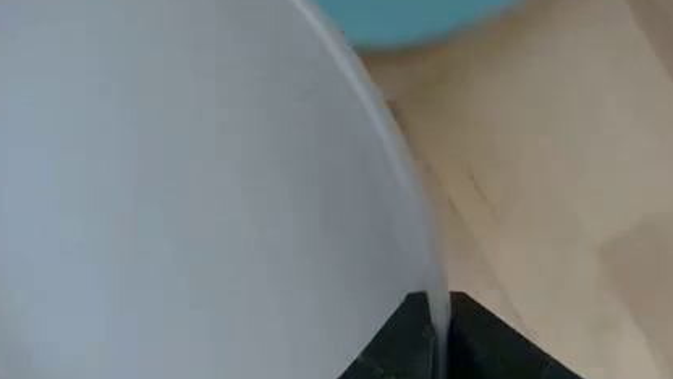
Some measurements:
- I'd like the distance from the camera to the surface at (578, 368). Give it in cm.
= 24.0
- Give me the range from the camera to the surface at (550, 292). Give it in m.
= 0.242
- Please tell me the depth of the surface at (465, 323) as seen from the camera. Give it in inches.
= 3.5
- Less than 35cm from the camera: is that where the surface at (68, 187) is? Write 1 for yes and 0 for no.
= 1
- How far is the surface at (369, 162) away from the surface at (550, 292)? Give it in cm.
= 17.7
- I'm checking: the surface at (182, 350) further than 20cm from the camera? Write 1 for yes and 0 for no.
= 0
